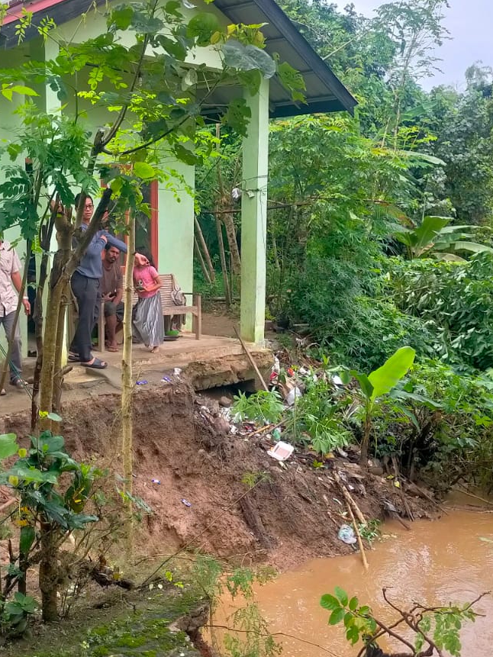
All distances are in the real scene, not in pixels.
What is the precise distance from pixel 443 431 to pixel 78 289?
4.51m

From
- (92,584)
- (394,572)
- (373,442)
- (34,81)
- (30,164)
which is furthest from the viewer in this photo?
(373,442)

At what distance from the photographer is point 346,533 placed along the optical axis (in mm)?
8293

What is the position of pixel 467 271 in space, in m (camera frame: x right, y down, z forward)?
(3.36, -0.86, 13.01)

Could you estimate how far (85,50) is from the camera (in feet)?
11.4

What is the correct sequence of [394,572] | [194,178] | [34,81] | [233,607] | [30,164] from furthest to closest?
[194,178]
[394,572]
[233,607]
[30,164]
[34,81]

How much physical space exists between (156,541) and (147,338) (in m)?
2.87

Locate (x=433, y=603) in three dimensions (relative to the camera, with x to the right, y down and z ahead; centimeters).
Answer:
(163, 242, 731)

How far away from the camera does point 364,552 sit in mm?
8159

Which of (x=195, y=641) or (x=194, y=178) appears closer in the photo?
(x=195, y=641)

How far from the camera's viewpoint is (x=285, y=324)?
11691 millimetres

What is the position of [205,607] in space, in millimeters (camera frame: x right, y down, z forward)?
(-211, 1444, 4203)

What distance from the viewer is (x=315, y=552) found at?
317 inches

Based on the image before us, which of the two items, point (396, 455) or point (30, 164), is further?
point (396, 455)

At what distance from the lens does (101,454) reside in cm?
735

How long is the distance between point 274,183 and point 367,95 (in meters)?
6.19

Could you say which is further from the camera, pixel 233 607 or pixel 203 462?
pixel 203 462

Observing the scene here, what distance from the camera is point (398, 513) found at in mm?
9016

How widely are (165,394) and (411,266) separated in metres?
6.56

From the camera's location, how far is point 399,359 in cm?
751

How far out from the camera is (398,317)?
12298 mm

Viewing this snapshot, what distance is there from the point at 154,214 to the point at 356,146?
9.87 feet

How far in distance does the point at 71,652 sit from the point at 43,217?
6.44 ft
